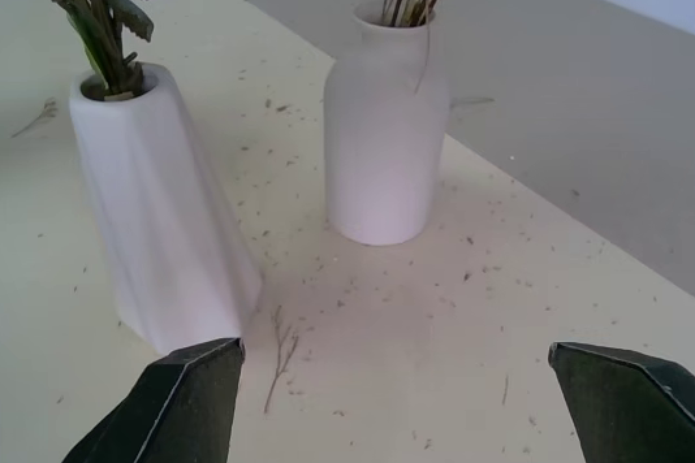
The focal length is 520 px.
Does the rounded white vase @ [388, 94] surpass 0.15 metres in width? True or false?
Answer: false
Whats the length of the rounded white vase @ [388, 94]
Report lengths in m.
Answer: 0.135 metres
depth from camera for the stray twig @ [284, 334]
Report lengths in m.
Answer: 0.303 metres
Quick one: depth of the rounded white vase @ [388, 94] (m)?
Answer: 0.275 metres
